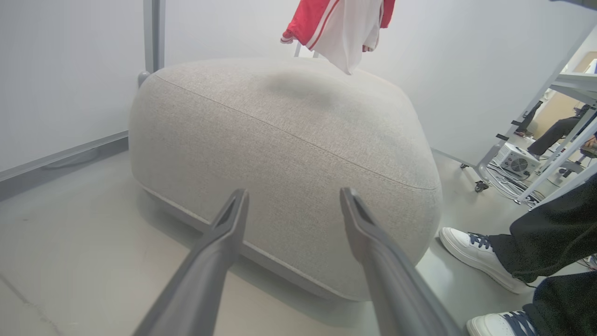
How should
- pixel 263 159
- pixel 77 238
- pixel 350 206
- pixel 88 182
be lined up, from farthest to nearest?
pixel 88 182
pixel 77 238
pixel 263 159
pixel 350 206

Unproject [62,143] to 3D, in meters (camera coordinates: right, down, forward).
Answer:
(-0.547, -0.042, 0.506)

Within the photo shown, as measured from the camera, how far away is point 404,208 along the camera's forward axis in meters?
0.29

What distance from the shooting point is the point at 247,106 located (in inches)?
13.27

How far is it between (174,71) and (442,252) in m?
0.88

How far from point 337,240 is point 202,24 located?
31.43 inches

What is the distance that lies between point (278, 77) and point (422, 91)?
1074mm

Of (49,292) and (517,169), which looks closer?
(49,292)

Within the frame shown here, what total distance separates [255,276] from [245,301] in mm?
54

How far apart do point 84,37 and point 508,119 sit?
167.5cm

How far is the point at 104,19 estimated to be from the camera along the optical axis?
0.48 m

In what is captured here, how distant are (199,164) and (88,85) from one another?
1.321ft

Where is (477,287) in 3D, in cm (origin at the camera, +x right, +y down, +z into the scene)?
(52.0, 36.4, 64.1)

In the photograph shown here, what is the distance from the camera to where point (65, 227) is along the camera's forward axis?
1.439 feet

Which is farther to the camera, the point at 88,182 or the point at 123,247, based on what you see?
the point at 88,182

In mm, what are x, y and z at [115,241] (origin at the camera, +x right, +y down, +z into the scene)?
(-369, 160, 450)

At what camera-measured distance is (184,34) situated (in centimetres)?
69.9

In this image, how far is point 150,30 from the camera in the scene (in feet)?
1.94

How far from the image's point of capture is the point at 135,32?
55.6cm

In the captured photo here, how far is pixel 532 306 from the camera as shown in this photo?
474 mm

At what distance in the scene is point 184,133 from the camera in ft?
1.15

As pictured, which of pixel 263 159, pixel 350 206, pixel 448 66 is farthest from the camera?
pixel 448 66

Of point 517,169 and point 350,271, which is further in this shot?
point 517,169
